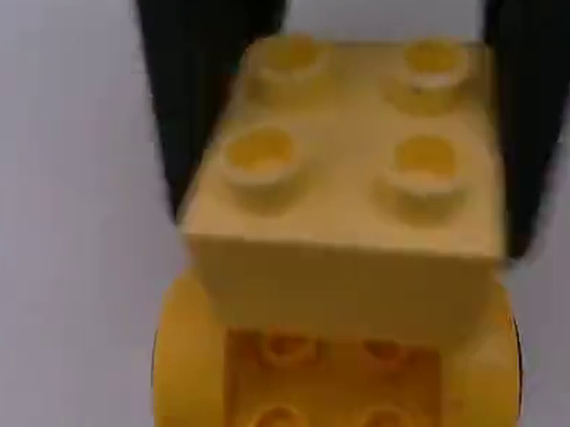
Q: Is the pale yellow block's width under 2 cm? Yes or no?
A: no
